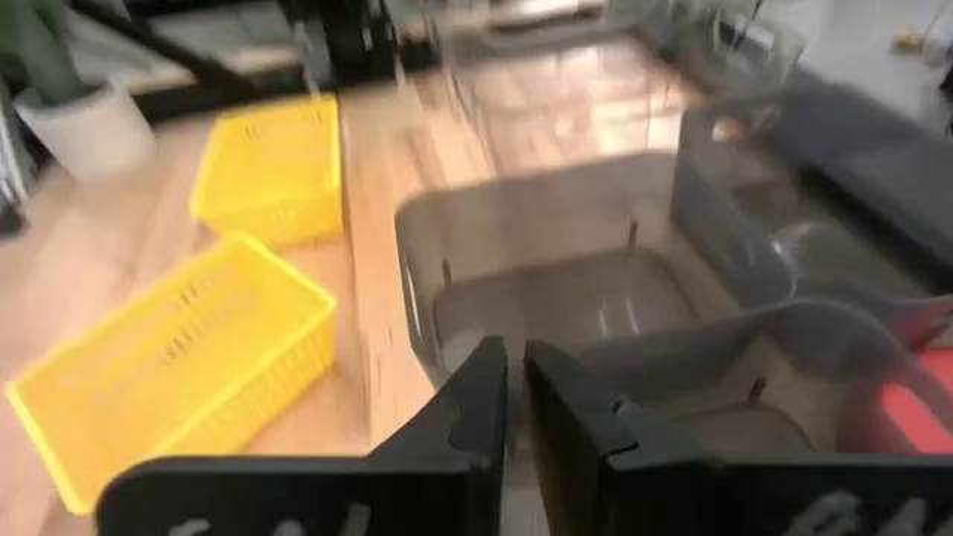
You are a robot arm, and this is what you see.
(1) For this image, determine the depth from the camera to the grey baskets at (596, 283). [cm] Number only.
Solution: 34.1
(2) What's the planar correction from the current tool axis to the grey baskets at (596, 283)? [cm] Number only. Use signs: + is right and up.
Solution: +7.5, -7.3
